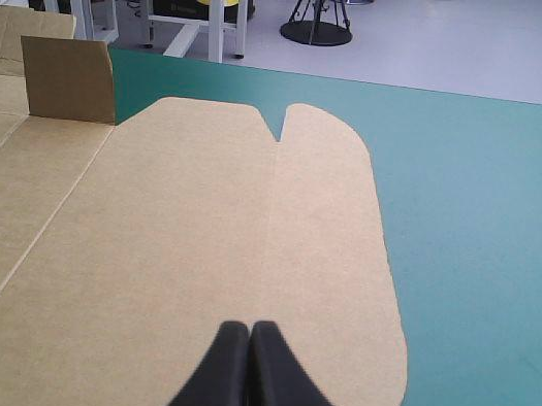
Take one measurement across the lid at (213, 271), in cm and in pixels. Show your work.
Actual size: about 28.9 cm
Edges: (4, 288), (387, 258)
Size in pixels = sqrt((387 - 4)^2 + (288 - 258)^2) = 384 px
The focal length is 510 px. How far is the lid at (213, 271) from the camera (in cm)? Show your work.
Depth = focal length * actual size / size in pixels = 510 * 28.9 / 384 = 38.4 cm
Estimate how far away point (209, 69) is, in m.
0.700
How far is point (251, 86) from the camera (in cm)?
66.8
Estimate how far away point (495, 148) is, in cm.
58.5
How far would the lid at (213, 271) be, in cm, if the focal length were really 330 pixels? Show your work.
Depth = focal length * actual size / size in pixels = 330 * 28.9 / 384 = 24.8 cm
